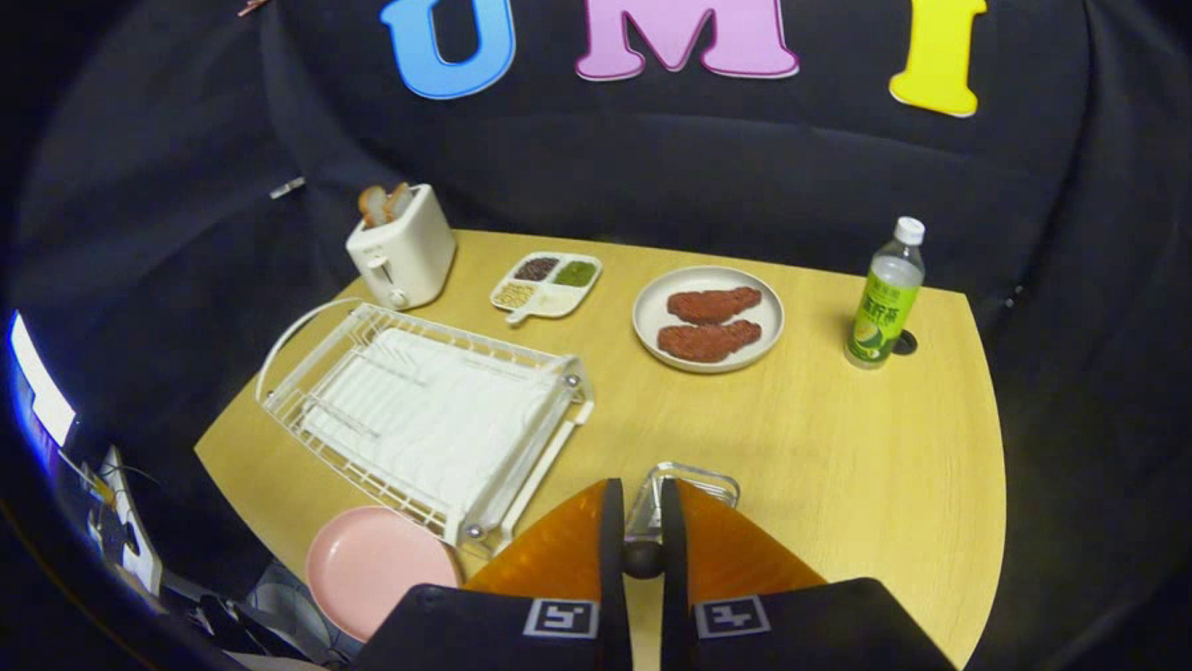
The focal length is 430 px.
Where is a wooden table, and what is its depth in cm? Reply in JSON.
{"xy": [835, 456], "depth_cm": 40.5}
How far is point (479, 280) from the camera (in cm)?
71.4
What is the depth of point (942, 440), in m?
0.391
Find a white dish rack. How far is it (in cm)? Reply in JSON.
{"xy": [424, 415], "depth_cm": 47.8}
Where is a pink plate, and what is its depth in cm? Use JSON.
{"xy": [363, 569], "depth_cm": 30.6}
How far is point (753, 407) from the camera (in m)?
0.467
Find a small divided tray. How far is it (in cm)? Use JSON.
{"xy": [546, 284], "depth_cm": 66.1}
